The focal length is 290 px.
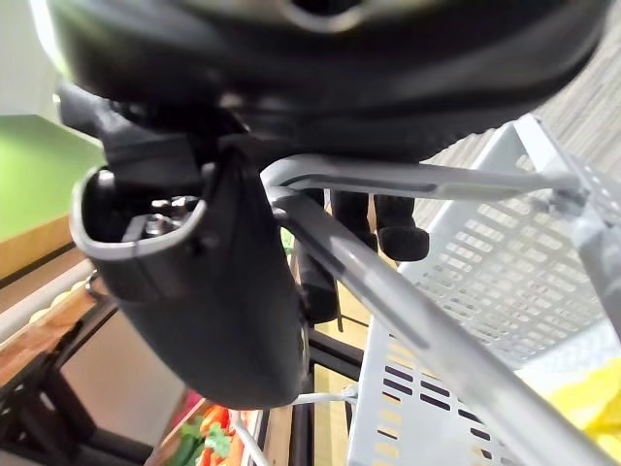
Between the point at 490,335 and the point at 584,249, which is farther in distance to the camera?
the point at 490,335

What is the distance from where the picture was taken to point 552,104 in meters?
1.157

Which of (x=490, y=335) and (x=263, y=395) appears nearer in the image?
(x=263, y=395)

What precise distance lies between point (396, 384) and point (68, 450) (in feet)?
3.272

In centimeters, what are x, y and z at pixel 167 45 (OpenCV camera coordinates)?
(-2.1, -2.6, 4.1)

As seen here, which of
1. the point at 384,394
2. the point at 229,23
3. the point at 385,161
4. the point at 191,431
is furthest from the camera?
the point at 191,431

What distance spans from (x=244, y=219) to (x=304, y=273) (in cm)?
6.1

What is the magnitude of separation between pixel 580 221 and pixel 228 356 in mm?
175

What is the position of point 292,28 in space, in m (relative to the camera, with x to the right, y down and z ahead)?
(-0.003, -0.028, 0.041)

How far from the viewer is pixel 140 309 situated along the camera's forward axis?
56 millimetres

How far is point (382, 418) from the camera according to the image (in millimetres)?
261

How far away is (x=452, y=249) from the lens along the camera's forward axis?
0.882 ft

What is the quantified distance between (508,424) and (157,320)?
0.078m

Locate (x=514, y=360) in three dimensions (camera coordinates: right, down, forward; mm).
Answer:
(194, 122, 288)

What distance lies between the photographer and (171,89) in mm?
47

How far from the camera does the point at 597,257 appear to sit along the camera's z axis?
0.452 ft

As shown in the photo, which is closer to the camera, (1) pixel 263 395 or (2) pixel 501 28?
(2) pixel 501 28

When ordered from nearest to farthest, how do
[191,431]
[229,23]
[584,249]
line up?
[229,23] → [584,249] → [191,431]

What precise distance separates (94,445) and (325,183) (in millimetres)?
1124

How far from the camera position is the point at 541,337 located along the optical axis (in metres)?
0.275

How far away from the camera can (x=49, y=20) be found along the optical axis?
0.042 m

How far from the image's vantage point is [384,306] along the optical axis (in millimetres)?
78

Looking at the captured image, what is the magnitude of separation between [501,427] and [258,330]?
59mm
